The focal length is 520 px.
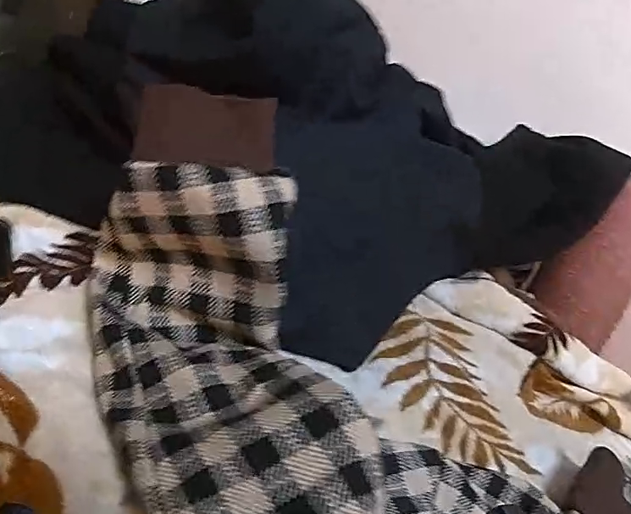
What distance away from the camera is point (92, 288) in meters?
0.291

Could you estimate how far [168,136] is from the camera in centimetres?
25.3

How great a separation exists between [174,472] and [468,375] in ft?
0.911

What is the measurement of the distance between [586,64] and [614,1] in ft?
0.414

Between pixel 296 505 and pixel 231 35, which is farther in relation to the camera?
pixel 231 35

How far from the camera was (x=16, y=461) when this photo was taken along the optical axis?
188 mm

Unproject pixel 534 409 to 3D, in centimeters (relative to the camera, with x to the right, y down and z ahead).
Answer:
(19.3, 12.4, 41.1)

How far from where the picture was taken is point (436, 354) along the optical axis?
0.385m

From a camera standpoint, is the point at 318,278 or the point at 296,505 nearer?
the point at 296,505

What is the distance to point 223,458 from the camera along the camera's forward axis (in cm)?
18.2

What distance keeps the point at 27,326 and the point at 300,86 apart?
271 mm

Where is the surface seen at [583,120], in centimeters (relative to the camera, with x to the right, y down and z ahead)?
(41.4, -22.6, 71.6)

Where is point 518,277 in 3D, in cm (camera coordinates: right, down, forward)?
(22.6, 1.6, 54.7)

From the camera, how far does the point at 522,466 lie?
1.108ft

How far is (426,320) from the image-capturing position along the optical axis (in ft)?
1.412

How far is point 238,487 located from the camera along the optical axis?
172 millimetres

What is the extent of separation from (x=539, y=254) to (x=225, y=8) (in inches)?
15.29

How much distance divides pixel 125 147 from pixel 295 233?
0.533 feet

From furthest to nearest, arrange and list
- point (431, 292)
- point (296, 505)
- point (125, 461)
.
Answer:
1. point (431, 292)
2. point (125, 461)
3. point (296, 505)

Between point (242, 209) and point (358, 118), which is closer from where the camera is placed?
point (242, 209)

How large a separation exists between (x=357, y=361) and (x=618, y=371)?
1.099 feet

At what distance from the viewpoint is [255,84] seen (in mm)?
397

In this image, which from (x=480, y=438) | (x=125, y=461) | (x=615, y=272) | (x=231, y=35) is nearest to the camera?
(x=125, y=461)
